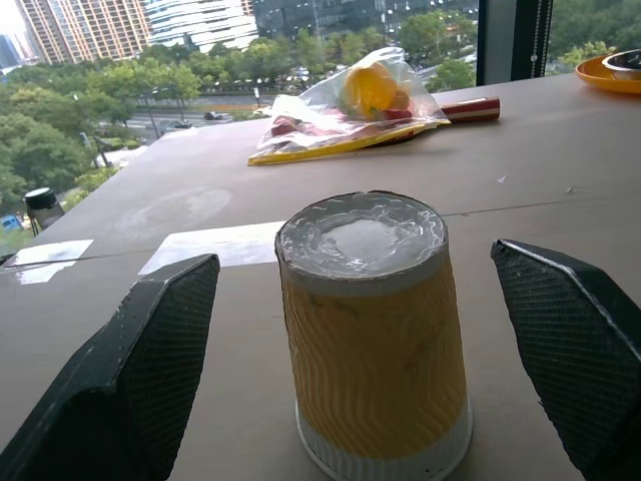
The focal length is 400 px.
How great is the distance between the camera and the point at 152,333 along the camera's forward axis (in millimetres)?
66

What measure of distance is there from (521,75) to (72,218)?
0.843 m

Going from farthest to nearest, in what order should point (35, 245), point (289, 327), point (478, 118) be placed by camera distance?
point (478, 118)
point (35, 245)
point (289, 327)

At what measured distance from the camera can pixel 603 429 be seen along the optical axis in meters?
0.063

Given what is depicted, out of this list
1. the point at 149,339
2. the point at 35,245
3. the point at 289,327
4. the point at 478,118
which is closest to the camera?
the point at 149,339

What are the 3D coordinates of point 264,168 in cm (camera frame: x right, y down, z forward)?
(-6.4, -8.5, 45.9)

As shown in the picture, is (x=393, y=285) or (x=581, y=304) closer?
(x=581, y=304)

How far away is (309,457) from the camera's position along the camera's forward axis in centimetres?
14.0

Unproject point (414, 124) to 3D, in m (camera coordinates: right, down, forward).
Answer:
(0.104, -0.130, 0.438)

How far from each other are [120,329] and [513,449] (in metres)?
0.132

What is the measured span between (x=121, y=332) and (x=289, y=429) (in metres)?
0.107

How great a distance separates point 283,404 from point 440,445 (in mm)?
64

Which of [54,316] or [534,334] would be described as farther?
[54,316]

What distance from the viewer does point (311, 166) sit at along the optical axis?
44.2 cm

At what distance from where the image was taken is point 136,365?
62mm

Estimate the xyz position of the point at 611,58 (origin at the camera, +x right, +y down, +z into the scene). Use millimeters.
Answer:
(392, -246, 523)

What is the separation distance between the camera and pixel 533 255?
81 millimetres

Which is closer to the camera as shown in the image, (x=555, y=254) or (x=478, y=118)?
(x=555, y=254)

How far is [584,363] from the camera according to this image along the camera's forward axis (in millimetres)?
68

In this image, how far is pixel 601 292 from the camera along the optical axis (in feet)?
0.223

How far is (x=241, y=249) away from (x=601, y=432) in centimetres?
25.4

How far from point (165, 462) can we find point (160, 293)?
3.0cm

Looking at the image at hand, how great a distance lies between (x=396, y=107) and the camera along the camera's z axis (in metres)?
0.459
